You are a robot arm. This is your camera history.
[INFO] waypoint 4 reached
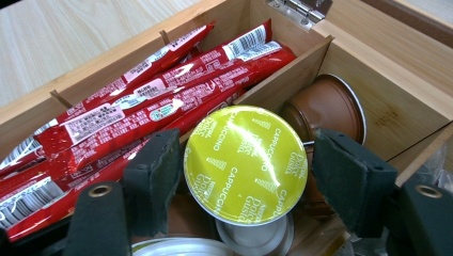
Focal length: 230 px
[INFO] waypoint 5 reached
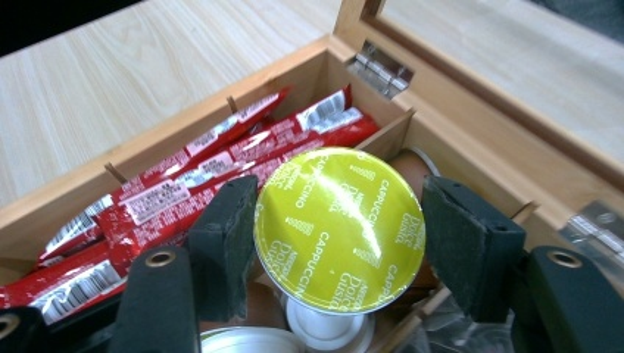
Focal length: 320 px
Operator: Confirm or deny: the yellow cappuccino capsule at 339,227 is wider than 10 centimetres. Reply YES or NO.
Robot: NO.
